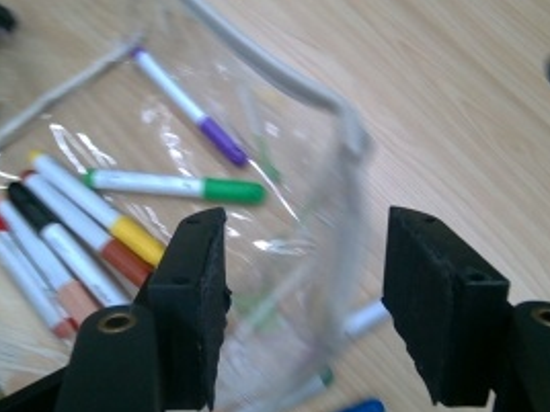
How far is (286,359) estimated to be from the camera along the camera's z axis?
0.310 m

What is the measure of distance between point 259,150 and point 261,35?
0.369 ft

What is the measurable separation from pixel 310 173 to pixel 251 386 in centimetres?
16.6

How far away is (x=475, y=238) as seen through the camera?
350 mm

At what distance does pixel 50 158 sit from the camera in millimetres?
333

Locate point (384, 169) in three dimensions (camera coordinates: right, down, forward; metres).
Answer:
(0.089, -0.030, 0.363)

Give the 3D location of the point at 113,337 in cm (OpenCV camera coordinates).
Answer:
(-2.3, 1.9, 6.3)

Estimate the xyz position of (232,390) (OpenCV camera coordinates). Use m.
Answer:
(-0.029, 0.126, 0.301)

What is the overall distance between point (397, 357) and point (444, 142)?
0.180m

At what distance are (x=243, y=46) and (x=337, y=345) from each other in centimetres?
26.1

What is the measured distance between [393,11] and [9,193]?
36.0cm

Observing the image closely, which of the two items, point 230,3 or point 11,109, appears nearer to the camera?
point 11,109

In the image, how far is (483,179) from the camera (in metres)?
0.367

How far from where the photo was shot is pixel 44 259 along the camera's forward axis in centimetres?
30.7

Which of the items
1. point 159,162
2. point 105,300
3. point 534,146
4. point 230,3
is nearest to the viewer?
point 105,300

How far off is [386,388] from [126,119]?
0.933ft

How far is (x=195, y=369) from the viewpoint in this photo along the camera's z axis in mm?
73

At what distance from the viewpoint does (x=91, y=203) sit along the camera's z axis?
1.051ft

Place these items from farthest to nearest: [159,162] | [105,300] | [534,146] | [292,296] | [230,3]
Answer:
[230,3] > [534,146] > [159,162] > [292,296] > [105,300]

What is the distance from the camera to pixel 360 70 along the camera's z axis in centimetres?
39.2

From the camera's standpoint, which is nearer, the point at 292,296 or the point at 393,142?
the point at 292,296

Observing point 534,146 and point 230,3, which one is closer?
point 534,146

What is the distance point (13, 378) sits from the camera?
0.294 meters
